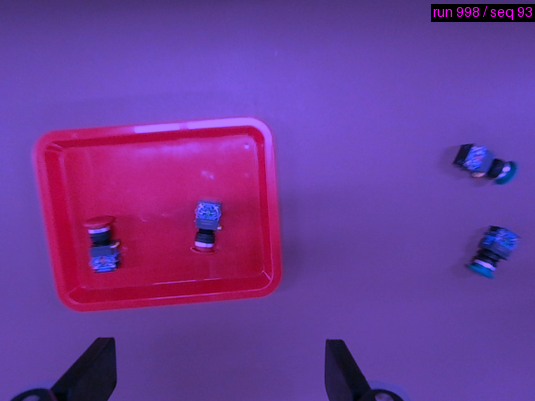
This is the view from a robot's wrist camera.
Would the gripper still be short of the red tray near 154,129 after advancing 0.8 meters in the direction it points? nope
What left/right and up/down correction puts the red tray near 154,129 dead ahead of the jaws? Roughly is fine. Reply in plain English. 0.11 meters to the left and 0.15 meters up to line up with the red tray near 154,129.
